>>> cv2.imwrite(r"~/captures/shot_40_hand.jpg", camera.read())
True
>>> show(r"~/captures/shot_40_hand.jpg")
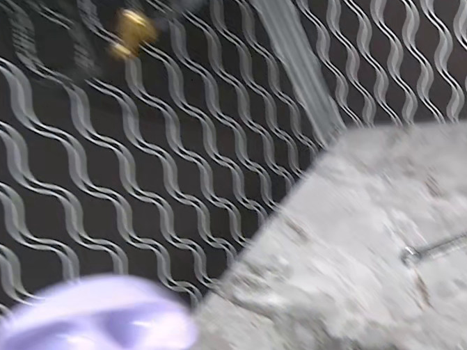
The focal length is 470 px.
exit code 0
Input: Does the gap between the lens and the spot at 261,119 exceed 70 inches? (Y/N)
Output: N
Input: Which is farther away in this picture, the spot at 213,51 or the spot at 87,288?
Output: the spot at 213,51
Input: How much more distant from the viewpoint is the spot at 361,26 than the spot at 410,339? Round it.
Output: 13 inches
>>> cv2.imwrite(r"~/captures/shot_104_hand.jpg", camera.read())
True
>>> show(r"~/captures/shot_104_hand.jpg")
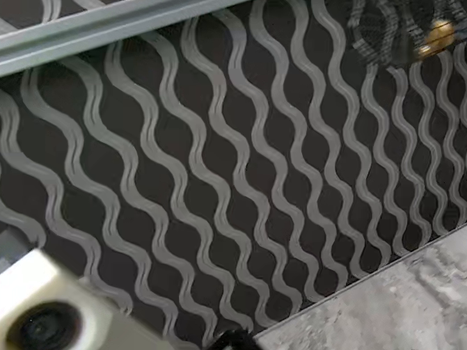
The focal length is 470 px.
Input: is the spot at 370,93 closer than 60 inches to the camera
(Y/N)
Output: Y
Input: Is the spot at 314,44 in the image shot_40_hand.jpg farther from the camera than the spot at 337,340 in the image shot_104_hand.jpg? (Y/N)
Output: Y
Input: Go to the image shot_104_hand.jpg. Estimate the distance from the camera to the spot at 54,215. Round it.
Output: 24 inches
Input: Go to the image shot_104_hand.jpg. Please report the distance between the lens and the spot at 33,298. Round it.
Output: 6 inches
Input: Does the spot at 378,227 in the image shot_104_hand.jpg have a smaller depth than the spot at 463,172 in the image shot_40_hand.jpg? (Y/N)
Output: N
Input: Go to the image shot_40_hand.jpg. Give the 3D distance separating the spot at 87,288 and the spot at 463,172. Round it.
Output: 21 inches
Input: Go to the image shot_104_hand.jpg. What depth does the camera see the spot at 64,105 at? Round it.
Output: 23 inches
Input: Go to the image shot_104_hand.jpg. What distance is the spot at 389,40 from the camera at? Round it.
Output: 25 inches
